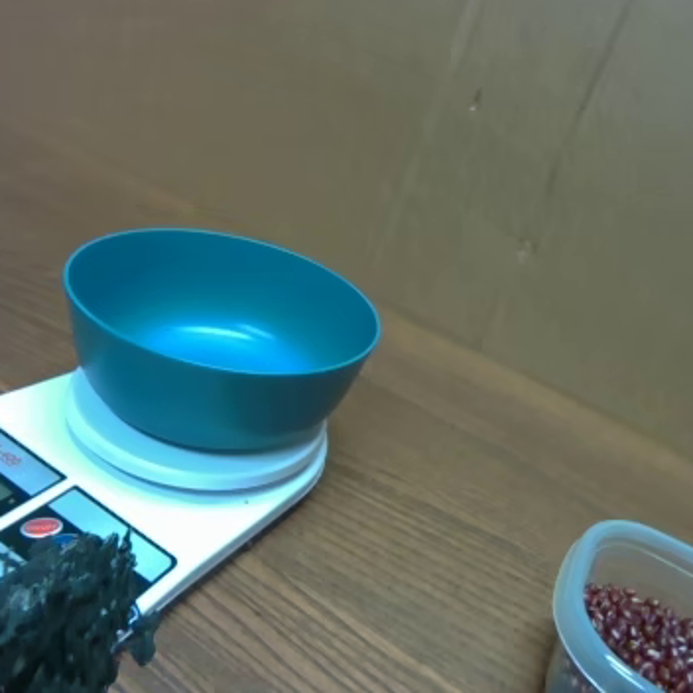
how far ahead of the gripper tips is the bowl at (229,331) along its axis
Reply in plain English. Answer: 311 mm forward.
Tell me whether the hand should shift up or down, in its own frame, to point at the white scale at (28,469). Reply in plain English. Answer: Shift down.
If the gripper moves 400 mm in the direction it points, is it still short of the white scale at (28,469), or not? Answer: No
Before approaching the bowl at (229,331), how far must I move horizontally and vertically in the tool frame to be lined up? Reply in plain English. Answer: It's 145 mm left and 101 mm down.
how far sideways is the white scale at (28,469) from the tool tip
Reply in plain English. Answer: That's 199 mm left.
